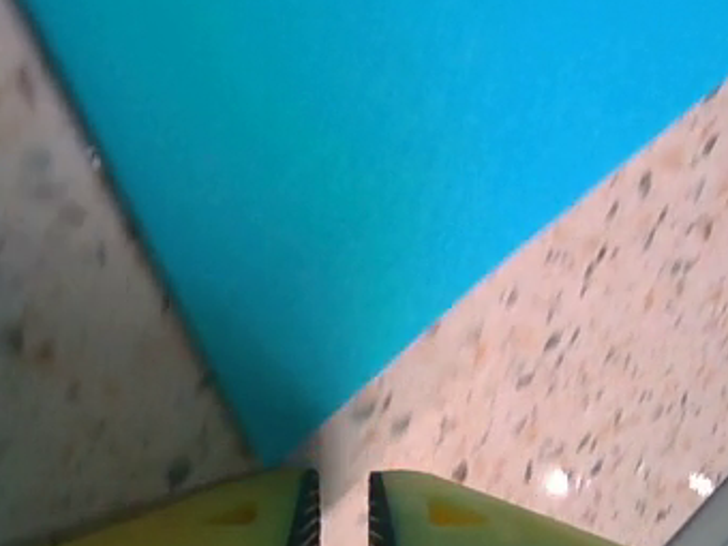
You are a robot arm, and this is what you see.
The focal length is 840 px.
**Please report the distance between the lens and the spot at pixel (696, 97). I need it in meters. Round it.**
0.12 meters

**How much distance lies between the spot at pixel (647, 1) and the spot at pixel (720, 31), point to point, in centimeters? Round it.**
2 centimeters

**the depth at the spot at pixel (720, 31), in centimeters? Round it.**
11 centimeters

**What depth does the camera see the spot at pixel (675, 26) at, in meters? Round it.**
0.11 meters

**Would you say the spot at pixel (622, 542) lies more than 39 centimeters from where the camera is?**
nope

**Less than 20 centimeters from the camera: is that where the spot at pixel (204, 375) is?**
yep

